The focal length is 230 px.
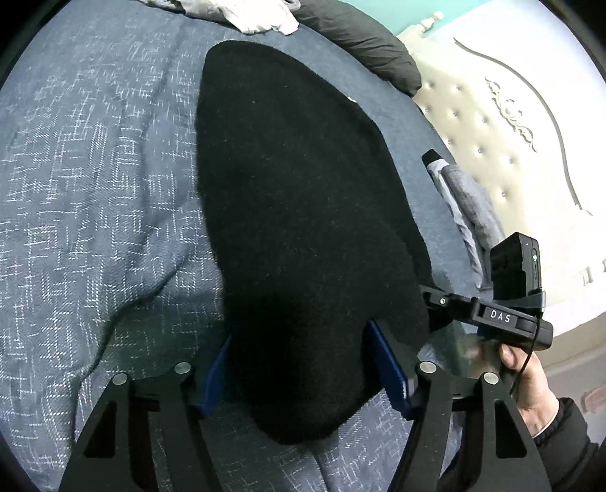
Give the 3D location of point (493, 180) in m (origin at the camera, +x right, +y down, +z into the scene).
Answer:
(0.719, -0.296, 0.631)

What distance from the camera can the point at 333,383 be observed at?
0.318ft

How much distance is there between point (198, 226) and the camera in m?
0.127

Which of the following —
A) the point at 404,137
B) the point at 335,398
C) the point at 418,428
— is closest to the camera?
the point at 418,428

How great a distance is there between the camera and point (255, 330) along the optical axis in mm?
106

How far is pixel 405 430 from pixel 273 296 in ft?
0.586

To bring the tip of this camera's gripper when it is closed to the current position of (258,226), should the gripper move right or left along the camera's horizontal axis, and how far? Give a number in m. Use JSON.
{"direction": "left", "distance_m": 0.022}

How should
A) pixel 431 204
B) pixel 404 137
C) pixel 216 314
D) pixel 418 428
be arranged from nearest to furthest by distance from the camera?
pixel 418 428, pixel 216 314, pixel 431 204, pixel 404 137

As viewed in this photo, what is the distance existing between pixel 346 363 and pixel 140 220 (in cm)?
12.9

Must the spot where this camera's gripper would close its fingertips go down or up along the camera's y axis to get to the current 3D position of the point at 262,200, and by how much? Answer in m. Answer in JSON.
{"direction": "up", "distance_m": 0.065}

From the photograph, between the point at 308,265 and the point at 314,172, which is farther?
the point at 314,172

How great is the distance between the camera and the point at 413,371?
0.232 feet

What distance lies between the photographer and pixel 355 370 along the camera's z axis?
0.102 meters

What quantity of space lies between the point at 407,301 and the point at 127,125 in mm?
216

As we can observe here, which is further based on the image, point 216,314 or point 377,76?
point 377,76

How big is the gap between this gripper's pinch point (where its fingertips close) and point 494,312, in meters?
0.155

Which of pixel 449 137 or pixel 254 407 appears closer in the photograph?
pixel 254 407

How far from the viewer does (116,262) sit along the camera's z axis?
0.089m

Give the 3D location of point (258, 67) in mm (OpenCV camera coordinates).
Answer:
(-43, -177, 160)

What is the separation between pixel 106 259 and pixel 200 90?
158 millimetres

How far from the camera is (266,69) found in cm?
16.2

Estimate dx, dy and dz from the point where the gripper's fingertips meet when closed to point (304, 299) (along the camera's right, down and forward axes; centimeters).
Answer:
(0.0, -1.6, -2.8)

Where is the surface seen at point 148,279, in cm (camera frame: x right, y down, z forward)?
(-8.0, 1.1, 10.0)

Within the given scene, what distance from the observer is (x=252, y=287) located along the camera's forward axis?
109mm

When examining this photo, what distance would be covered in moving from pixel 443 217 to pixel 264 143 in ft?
1.396

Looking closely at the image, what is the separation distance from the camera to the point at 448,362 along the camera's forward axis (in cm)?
23.2

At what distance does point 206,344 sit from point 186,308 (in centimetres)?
3.6
